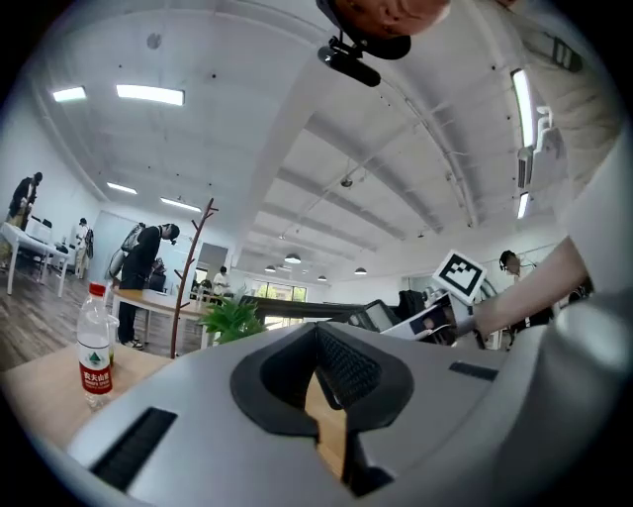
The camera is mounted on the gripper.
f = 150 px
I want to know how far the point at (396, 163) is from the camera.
259.2 centimeters

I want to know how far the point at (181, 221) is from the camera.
388.4 centimeters

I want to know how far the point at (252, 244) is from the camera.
656.8 centimeters

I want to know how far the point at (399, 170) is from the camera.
274.7 centimeters

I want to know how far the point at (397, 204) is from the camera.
389.7 centimeters

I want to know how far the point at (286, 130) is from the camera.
92.8 centimeters

